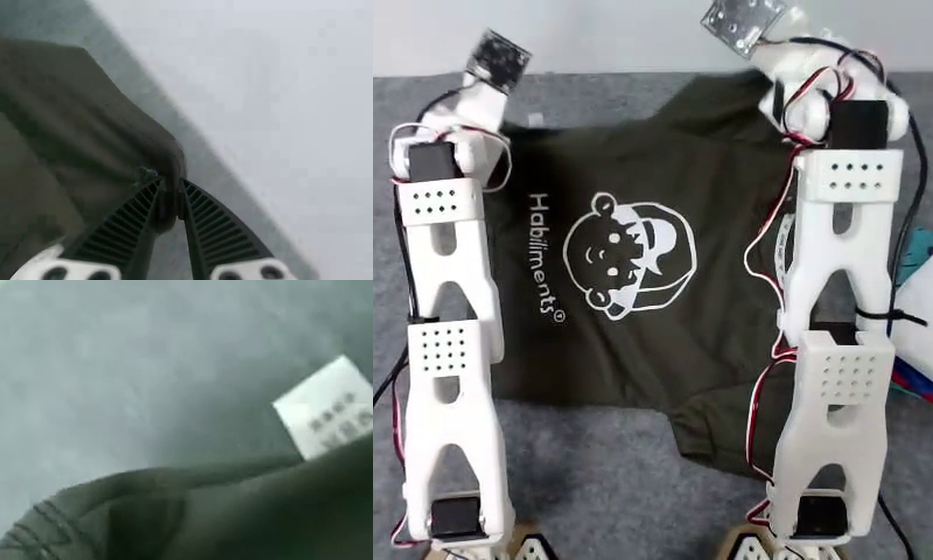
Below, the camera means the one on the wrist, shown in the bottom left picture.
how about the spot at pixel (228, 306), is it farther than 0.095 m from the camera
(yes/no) yes
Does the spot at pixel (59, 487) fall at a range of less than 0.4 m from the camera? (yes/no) yes
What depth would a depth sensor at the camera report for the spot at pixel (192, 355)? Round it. about 0.23 m
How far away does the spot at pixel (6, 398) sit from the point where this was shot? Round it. about 0.25 m
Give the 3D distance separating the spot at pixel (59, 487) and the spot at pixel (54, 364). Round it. about 0.05 m
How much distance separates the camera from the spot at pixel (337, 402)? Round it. about 0.21 m
